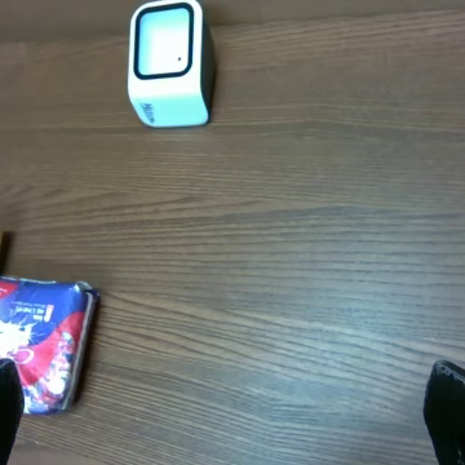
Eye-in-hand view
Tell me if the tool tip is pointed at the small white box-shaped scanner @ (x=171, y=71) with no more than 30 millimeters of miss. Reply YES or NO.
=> NO.
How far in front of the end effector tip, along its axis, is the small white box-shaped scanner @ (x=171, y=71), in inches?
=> 16.7 inches.
